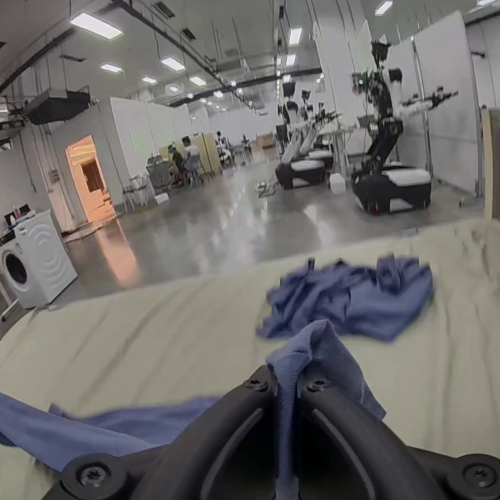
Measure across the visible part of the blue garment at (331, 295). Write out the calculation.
True size ≈ 33.7 cm
Edges: (267, 294), (430, 299)
Size in the image = √((430 − 267)² + (299 − 294)²) = 163 px
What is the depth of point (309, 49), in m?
5.451
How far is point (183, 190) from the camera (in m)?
6.004
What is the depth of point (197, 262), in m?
2.199
